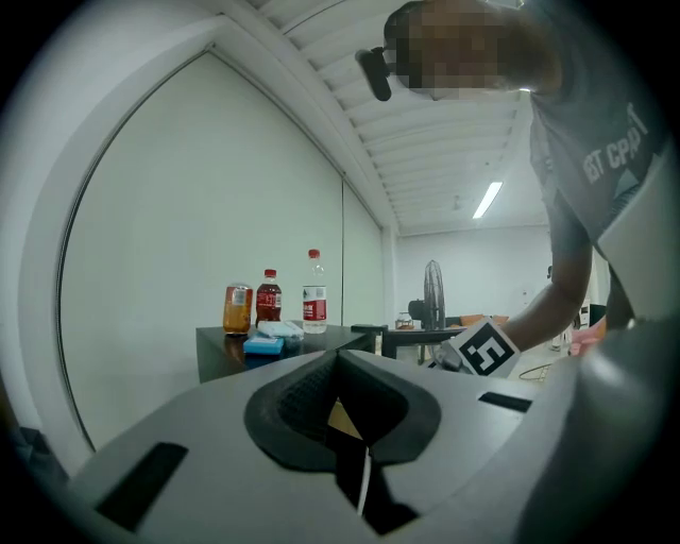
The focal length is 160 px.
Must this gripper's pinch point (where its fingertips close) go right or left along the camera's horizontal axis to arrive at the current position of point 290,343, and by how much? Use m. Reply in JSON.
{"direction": "left", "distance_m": 0.101}

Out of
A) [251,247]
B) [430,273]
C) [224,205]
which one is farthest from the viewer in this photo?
[430,273]

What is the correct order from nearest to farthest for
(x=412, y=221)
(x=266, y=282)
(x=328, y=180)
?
1. (x=266, y=282)
2. (x=328, y=180)
3. (x=412, y=221)

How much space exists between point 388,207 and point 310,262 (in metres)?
2.576

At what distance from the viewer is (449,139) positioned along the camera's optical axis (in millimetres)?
1294

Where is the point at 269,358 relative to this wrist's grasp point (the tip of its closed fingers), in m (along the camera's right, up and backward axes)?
(-0.113, -0.079, -0.102)

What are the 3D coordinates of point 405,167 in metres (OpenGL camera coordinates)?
(0.898, 1.402, -1.861)

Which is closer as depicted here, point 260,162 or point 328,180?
point 260,162

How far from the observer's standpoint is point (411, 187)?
2231 mm

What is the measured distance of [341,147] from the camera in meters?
1.361

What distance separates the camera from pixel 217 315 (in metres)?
0.564

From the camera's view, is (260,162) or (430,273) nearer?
(260,162)

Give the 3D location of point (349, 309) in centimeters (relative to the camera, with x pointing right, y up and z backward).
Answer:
(10.1, -39.9, -159.6)

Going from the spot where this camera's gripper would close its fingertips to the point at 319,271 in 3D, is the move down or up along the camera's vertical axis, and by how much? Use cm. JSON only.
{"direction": "up", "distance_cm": 5.1}

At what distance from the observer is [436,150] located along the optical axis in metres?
1.491

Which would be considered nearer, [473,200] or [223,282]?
[223,282]

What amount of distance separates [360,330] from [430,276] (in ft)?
2.997

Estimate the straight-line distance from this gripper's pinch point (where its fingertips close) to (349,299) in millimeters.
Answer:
1527

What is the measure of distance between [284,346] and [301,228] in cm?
91.5

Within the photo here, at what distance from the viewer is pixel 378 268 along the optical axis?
270.4 centimetres

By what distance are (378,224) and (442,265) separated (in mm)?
1564

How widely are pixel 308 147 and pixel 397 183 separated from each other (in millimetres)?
1575

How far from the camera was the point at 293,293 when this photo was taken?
0.971 meters

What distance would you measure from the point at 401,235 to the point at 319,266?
11.515 ft

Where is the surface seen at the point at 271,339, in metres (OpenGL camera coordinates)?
(-0.113, -0.116, -0.245)

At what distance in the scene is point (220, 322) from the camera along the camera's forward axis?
1.879 feet

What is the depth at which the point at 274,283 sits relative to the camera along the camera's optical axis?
14.80 inches
